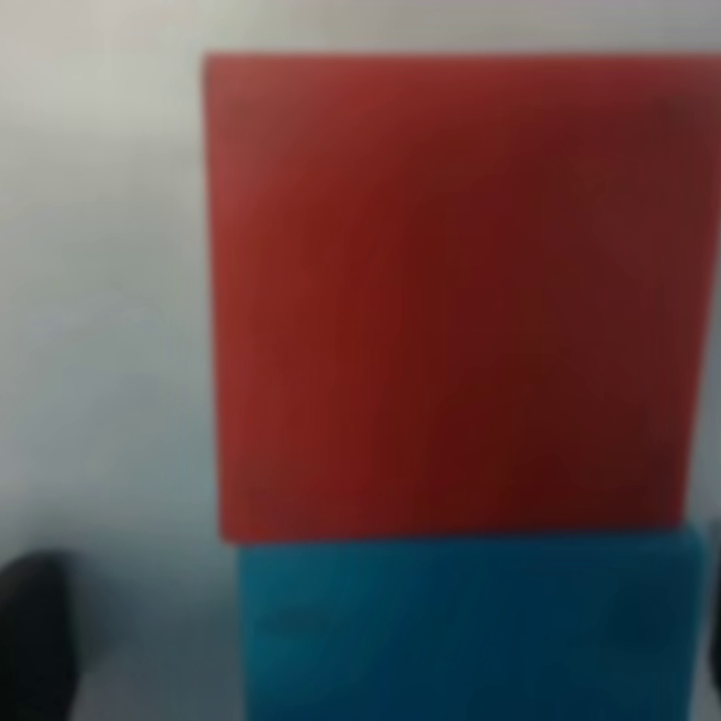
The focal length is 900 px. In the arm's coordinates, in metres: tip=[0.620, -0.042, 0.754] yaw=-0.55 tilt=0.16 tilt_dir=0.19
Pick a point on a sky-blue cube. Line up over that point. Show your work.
Sky-blue cube: at (470, 631)
Spot straight below the gripper: (382, 598)
Error right in the image ≈ 0.009 m
Error up in the image ≈ 0.000 m
Image right, in the arm's axes = (cos(yaw), sin(yaw)) = (cos(-0.55), sin(-0.55)) = (0.853, -0.523)
Image up, in the arm's axes = (-sin(yaw), cos(yaw)) = (0.523, 0.853)
Move = error right × image right + error up × image up = 0.009 × (0.853, -0.523) + 0.000 × (0.523, 0.853) = (0.008, -0.005) m
Goal = tip + move = (0.620, -0.042) + (0.008, -0.005) = (0.628, -0.047) m
Length of the move = √(0.008² + (-0.005)²) = 0.009 m
Lined up before moving (within 0.02 m)? 0.009 < 0.02, so yes
